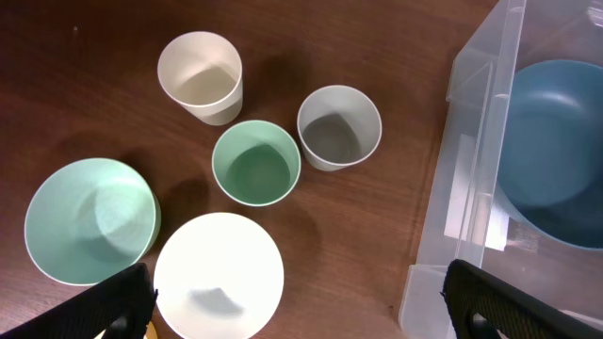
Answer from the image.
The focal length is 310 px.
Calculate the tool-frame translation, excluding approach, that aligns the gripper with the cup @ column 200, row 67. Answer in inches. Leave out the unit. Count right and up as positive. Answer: (-4.3, 1.1)
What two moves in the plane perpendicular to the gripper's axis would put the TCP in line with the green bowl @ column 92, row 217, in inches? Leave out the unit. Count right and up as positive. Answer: (-9.0, -4.7)
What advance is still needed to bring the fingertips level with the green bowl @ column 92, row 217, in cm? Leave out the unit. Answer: 20.3
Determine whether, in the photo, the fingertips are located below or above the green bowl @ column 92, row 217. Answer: below
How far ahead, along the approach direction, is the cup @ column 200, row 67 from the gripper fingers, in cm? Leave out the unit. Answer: 27.4
